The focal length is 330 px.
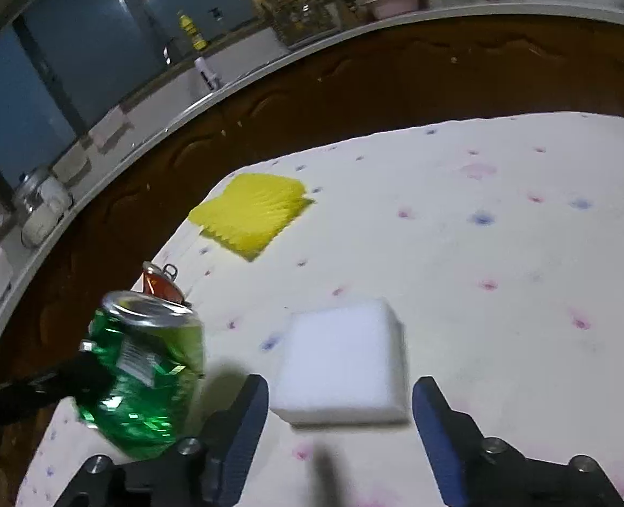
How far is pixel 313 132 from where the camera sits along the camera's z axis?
4.068 feet

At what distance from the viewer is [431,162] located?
0.280m

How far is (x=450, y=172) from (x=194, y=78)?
160.9 cm

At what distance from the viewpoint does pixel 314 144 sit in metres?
1.262

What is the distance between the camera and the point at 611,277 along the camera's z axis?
0.123 meters

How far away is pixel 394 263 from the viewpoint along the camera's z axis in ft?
0.676

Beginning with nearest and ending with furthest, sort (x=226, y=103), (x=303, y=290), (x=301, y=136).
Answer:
(x=303, y=290), (x=226, y=103), (x=301, y=136)

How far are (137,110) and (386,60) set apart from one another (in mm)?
1211

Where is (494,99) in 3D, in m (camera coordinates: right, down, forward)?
(0.525, -0.481, 0.802)

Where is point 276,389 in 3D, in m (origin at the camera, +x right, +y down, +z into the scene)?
(-0.018, 0.064, 0.148)

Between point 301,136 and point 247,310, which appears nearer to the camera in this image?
point 247,310

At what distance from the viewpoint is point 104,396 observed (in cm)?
13.9

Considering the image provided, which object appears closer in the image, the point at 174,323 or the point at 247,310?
the point at 174,323

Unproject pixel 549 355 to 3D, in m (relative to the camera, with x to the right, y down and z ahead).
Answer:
(0.107, 0.043, 0.117)

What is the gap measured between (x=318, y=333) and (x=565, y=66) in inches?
33.18

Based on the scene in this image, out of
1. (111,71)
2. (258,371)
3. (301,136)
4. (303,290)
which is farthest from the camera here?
(111,71)

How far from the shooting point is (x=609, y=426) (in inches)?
3.09

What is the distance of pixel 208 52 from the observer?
1.380 metres

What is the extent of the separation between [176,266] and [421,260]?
0.886ft

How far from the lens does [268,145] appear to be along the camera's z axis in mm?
1219

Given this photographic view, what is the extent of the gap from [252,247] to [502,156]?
0.236 metres

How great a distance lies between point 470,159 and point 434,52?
37.23 inches

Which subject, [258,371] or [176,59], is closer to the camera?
[258,371]
